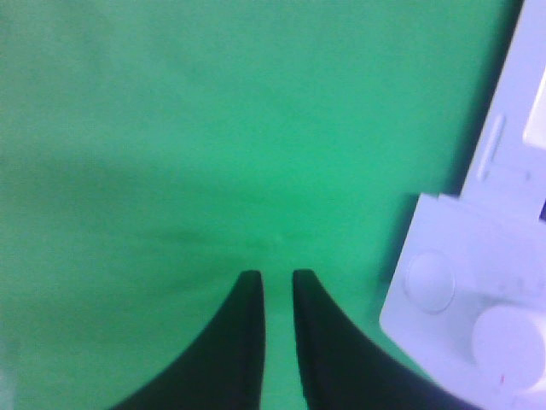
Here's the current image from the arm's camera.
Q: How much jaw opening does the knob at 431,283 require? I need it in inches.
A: 1.2 inches
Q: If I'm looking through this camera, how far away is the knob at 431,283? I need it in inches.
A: 9.9 inches
